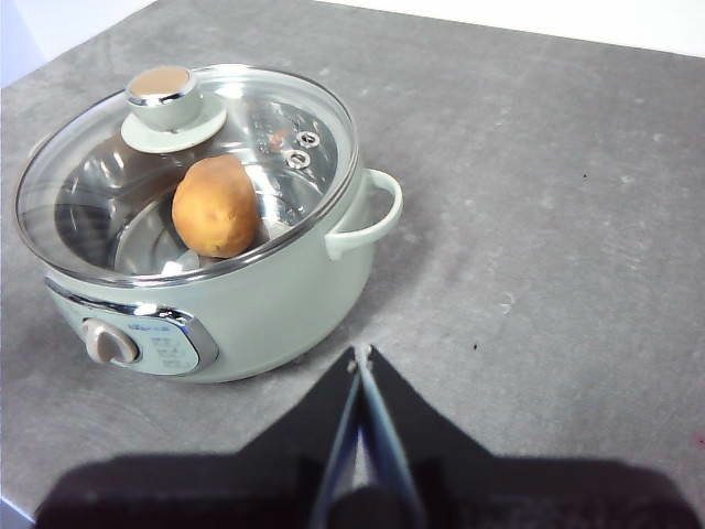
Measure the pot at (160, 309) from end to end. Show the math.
Physical size ≈ 23.3 cm
Opposite edges: (65, 318), (352, 126)
Apparent size = √((352 − 65)² + (318 − 126)²) = 345 px
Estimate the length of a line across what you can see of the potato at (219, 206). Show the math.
Physical size ≈ 6.5 cm
Opposite edges: (174, 222), (255, 195)
Apparent size = √((255 − 174)² + (222 − 195)²) = 85 px
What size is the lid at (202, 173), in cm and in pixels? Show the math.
Physical size ≈ 23.4 cm
Opposite edges: (18, 190), (356, 159)
Apparent size = √((356 − 18)² + (190 − 159)²) = 339 px
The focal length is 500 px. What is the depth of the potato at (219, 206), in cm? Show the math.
Distance from the camera = focal length × physical size / apparent size = 500 × 6.5 / 85 = 38.2 cm
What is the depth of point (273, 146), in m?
0.424
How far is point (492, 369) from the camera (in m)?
0.376
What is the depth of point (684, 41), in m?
0.632
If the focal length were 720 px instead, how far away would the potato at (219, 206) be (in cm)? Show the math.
Distance from the camera = focal length × physical size / apparent size = 720 × 6.5 / 85 = 55.1 cm
